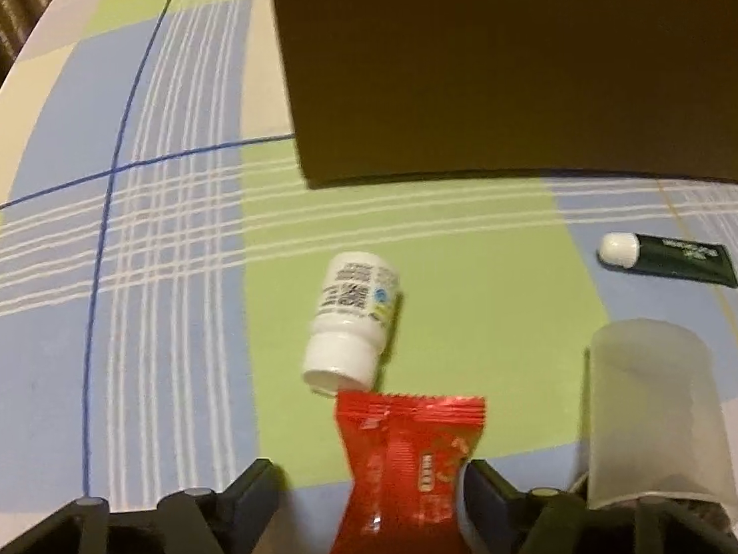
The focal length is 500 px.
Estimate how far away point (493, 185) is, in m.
0.22
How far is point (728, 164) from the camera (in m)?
0.21
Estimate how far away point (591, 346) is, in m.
0.18
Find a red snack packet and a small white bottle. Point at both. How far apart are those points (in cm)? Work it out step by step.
Red snack packet: pixel (407, 459), depth ≈ 14.8 cm
Small white bottle: pixel (353, 319), depth ≈ 16.4 cm
Offset in the image plane ≈ 4.6 cm
Depth offset = 16.4 - 14.8 = 1.6 cm
Total distance = √(offset in the image plane² + depth offset²) = √(4.6² + 1.6²) = 4.9 cm
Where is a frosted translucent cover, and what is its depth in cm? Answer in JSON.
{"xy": [654, 419], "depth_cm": 13.7}
